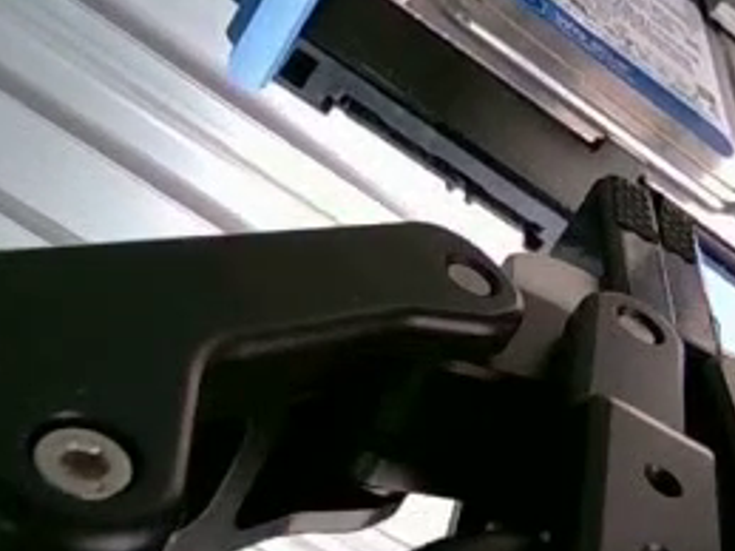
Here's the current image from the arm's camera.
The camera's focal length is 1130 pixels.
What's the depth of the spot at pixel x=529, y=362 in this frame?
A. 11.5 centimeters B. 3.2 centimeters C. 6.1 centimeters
A. 11.5 centimeters
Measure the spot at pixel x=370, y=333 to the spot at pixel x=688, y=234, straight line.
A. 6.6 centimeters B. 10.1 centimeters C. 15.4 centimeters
A. 6.6 centimeters
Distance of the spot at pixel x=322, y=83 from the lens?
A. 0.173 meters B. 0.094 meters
A. 0.173 meters
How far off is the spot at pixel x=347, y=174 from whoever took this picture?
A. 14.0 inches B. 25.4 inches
A. 14.0 inches
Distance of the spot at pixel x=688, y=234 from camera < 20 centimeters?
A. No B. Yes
B. Yes
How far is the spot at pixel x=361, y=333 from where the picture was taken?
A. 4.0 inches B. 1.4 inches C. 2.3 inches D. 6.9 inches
A. 4.0 inches
